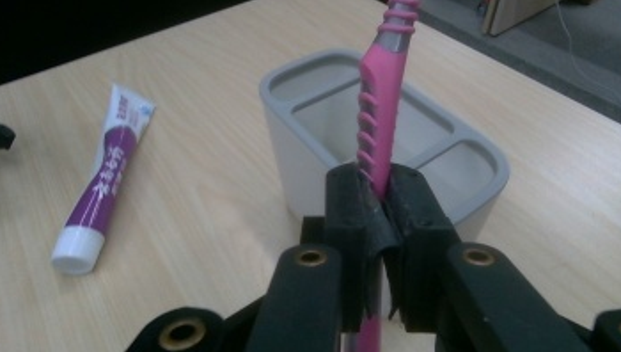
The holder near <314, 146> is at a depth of 201 millimetres.
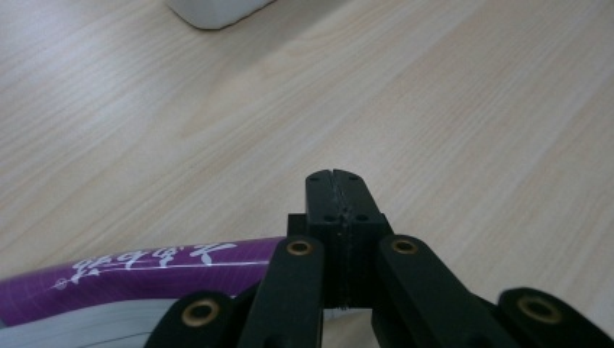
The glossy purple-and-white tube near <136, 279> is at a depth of 91 millimetres.
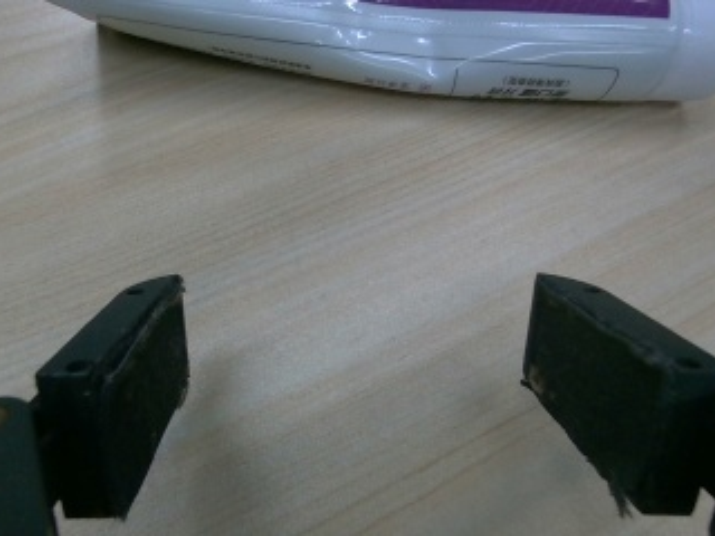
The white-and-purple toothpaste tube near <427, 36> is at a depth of 145 millimetres.
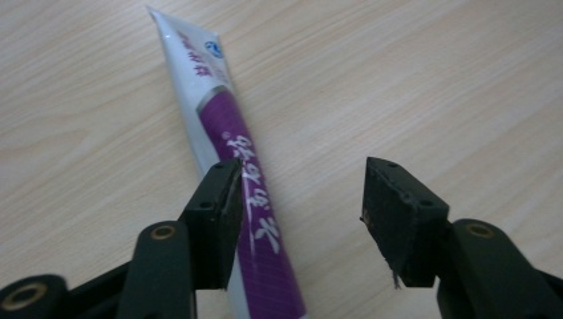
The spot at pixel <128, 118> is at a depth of 175 millimetres.
